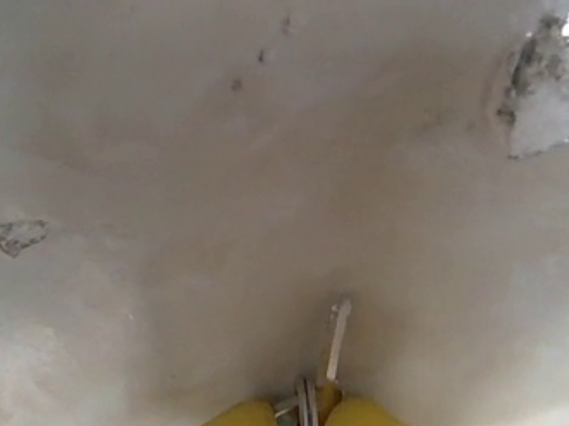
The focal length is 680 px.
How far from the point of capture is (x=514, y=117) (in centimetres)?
7.0

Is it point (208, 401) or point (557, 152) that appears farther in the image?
point (208, 401)

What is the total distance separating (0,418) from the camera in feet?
0.33

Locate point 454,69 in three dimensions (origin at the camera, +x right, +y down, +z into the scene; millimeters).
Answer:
(17, -15, 68)

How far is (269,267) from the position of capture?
0.270ft

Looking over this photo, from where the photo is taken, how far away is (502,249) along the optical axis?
0.259 feet

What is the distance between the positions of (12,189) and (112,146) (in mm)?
14

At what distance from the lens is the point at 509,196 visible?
75 millimetres

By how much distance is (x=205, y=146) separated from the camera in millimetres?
74

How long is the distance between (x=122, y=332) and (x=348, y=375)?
3.0 cm

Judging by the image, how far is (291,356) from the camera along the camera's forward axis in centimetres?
9.0

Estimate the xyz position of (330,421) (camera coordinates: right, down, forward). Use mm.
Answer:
(6, 26, 85)

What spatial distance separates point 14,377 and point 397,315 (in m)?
0.05

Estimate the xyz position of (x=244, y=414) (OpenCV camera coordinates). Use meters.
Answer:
(-0.005, 0.026, 0.087)

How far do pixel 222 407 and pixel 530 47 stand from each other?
0.06 metres

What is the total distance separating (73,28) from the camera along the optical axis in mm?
68

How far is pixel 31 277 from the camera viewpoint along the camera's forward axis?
0.09m
